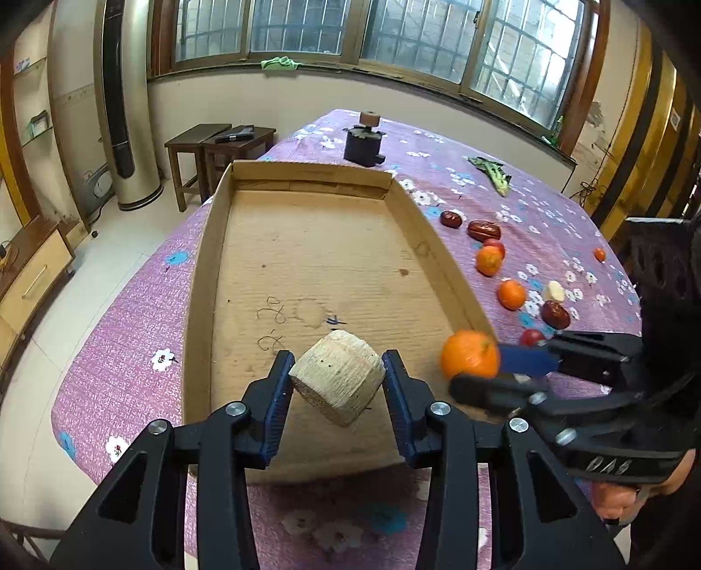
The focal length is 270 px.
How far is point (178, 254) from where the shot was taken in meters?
0.222

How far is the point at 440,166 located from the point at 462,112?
94.1 cm

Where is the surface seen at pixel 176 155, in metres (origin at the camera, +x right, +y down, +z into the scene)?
(-0.887, -0.727, 1.169)

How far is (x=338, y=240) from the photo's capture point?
0.262 metres

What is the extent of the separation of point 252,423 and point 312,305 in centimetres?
13.4

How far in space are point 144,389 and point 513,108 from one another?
1870 millimetres

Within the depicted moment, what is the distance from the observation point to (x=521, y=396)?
0.314ft

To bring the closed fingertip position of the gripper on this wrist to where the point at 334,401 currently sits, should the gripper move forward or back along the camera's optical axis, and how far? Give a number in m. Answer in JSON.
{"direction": "back", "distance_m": 0.038}

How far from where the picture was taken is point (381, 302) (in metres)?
0.219

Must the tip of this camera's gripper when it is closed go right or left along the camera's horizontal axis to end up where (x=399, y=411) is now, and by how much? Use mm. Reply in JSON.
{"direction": "right", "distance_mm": 21}

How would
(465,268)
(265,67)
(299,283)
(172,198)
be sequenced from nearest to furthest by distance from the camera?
(299,283) < (465,268) < (265,67) < (172,198)

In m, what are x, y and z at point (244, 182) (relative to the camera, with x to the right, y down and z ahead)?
(-0.109, -0.124, 0.288)

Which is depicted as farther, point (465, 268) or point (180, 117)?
point (180, 117)

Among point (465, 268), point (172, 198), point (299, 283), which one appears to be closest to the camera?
point (299, 283)

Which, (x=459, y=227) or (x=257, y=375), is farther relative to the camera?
(x=459, y=227)

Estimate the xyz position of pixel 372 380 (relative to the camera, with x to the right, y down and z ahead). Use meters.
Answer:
(0.014, 0.036, 0.101)

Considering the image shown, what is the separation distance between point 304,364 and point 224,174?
0.228 meters

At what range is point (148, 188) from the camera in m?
1.441

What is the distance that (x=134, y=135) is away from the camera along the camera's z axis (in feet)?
3.684

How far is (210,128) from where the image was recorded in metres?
1.258

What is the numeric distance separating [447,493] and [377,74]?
1483mm

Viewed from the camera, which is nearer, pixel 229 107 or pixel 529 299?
pixel 529 299

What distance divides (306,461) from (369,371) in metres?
0.080

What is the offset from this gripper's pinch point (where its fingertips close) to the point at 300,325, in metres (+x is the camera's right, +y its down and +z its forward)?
(-0.026, -0.008, 0.059)

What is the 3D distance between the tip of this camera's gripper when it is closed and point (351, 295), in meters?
0.093

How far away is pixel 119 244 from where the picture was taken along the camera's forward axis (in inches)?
47.64

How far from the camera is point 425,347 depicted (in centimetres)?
19.9
